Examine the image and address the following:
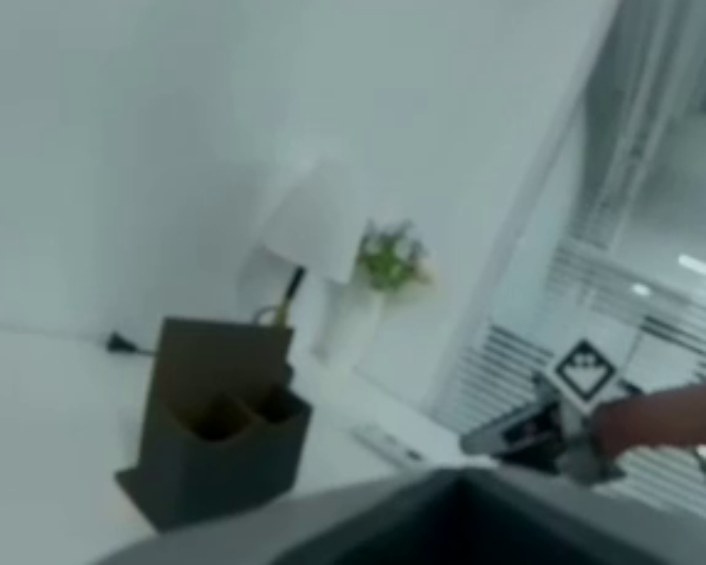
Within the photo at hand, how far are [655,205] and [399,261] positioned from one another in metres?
0.609

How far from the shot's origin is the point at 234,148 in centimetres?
56.4

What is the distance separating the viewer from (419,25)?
71.0cm

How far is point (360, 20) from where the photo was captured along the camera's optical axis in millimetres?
609

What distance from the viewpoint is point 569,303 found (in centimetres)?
72.5

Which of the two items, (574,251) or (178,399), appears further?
(574,251)

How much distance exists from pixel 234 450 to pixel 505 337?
0.663 metres

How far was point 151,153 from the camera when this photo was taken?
0.477 m

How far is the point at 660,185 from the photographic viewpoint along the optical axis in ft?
2.134

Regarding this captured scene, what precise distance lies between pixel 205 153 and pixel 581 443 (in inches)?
24.01

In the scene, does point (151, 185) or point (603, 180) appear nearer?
point (151, 185)

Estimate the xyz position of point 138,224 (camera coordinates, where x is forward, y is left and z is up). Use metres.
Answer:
(0.502, 0.296, 0.077)

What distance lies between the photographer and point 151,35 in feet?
1.327

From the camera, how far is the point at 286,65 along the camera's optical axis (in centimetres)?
56.0

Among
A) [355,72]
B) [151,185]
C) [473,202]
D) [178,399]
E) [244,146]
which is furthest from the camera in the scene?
[473,202]

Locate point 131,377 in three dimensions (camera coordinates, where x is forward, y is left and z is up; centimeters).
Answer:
(47.5, 29.6, -12.1)

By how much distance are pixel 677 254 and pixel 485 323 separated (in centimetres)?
47.4

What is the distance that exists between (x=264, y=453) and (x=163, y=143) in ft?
1.336

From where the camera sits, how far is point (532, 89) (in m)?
0.815

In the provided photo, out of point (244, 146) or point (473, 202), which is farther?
point (473, 202)

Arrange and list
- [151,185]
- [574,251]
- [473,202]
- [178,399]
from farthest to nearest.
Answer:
1. [473,202]
2. [574,251]
3. [151,185]
4. [178,399]

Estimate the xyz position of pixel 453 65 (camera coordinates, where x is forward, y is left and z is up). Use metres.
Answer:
(0.851, -0.234, 0.567)

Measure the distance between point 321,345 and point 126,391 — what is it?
484 mm
